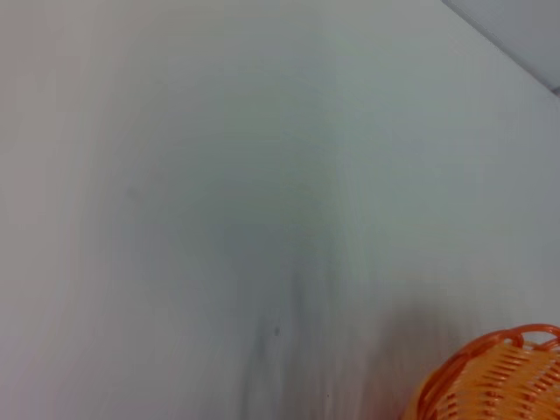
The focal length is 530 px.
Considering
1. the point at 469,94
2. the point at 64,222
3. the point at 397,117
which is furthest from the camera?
the point at 469,94

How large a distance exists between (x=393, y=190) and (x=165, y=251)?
0.446 feet

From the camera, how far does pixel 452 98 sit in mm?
344

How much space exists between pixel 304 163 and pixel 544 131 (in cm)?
29.5

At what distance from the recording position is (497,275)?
30.5cm

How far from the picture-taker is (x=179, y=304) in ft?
0.546

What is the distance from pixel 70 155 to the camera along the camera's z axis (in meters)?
0.160

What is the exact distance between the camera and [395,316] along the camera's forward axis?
0.233 m

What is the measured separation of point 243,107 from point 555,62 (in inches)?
13.42

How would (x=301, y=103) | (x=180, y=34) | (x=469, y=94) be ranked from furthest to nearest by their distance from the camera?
(x=469, y=94)
(x=301, y=103)
(x=180, y=34)

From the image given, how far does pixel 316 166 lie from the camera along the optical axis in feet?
0.761

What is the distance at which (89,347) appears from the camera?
145 mm

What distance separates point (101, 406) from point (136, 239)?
4.9 cm

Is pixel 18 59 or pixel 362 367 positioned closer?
pixel 18 59

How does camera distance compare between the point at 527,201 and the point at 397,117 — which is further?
the point at 527,201

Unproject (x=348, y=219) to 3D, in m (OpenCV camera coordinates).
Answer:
(0.033, 0.003, 0.235)

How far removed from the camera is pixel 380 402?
209 mm

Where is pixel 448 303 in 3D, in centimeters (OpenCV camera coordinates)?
(8.6, 4.5, 26.3)

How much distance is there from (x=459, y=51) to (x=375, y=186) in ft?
0.576

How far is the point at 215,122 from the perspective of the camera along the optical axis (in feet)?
0.663

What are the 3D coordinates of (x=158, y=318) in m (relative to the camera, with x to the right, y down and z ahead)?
(-0.034, 0.032, 0.160)

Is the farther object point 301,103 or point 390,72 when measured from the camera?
point 390,72

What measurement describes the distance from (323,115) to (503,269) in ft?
0.490
